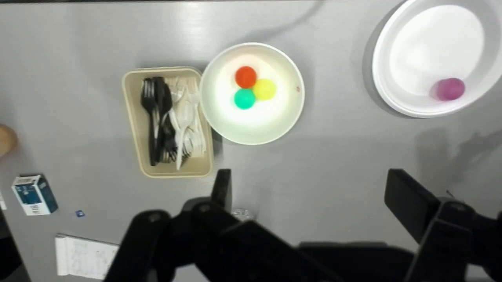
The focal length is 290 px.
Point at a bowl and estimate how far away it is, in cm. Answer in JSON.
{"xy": [251, 131], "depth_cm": 54.0}
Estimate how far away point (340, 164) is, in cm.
61.2
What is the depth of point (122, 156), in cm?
63.4
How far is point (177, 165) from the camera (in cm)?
59.5
